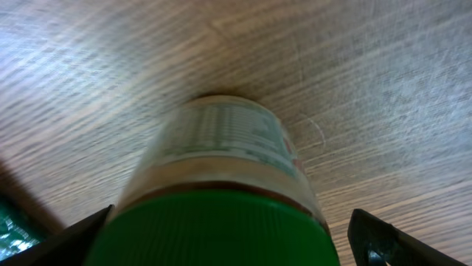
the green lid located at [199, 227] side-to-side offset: 6 mm left
